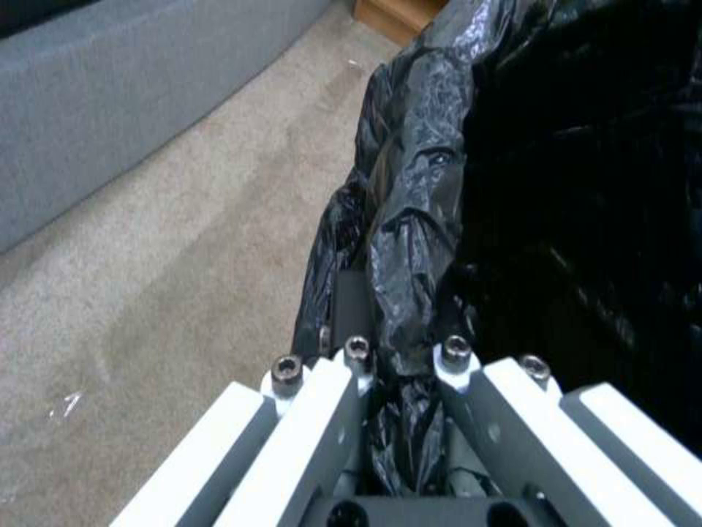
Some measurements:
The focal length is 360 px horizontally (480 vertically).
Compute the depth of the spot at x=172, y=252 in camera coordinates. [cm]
51.1 centimeters, roughly.
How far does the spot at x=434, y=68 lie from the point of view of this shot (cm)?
13.6 centimeters or so.
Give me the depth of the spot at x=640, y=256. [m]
Close to 0.200 meters.
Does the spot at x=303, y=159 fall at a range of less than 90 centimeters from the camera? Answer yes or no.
yes
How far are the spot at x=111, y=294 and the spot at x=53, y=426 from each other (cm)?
12.9 centimeters
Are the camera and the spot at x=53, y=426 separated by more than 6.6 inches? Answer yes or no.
yes
